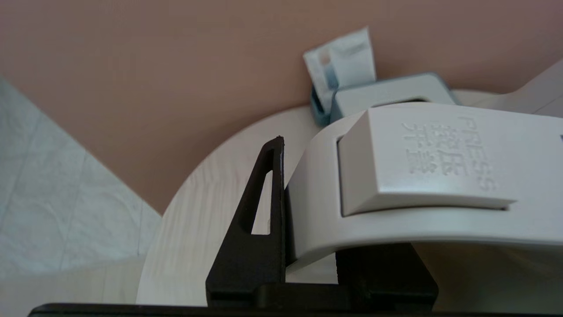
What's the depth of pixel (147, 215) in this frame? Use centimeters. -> Maybe 125.5 cm.
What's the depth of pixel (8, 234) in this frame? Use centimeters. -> Maybe 122.2 cm.
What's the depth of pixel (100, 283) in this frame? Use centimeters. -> Maybe 110.6 cm.
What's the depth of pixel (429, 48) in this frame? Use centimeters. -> Maybe 46.9 cm.
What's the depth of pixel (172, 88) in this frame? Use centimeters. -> Maybe 44.8 cm.
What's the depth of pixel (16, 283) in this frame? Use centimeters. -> Maybe 111.3 cm.
